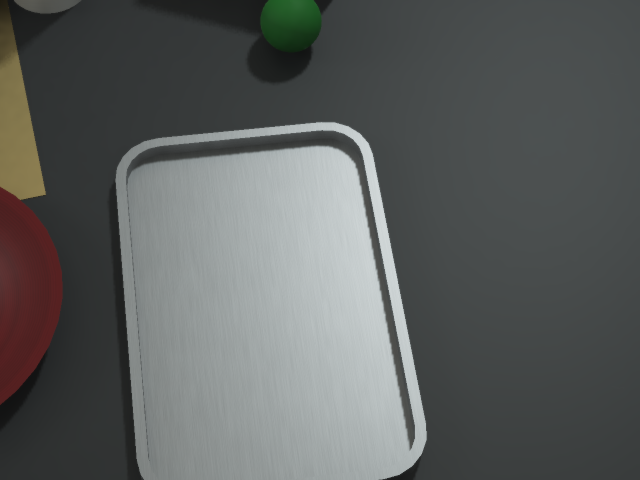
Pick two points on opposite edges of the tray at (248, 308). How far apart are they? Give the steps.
Physical size: about 16.9 cm
Endpoints: (126, 318), (400, 297)
Size in the image = sqrt((400 - 126)^2 + (318 - 297)^2) = 275 px
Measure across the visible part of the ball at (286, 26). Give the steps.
Physical size: about 4.1 cm
Endpoints: (261, 26), (320, 26)
Size in the image = 320 - 261 = 59 px
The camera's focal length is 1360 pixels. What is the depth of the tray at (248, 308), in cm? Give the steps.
Depth = focal length * physical size / size in the image = 1360 * 16.9 / 275 = 83.6 cm
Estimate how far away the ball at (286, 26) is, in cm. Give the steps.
Depth = focal length * physical size / size in the image = 1360 * 4.1 / 59 = 94.5 cm
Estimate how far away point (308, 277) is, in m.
0.862
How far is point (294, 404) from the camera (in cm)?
81.6
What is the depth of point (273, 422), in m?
0.809
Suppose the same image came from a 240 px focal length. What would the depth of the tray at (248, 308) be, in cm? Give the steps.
Depth = focal length * physical size / size in the image = 240 * 16.9 / 275 = 14.7 cm
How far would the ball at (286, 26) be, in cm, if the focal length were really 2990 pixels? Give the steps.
Depth = focal length * physical size / size in the image = 2990 * 4.1 / 59 = 207.8 cm
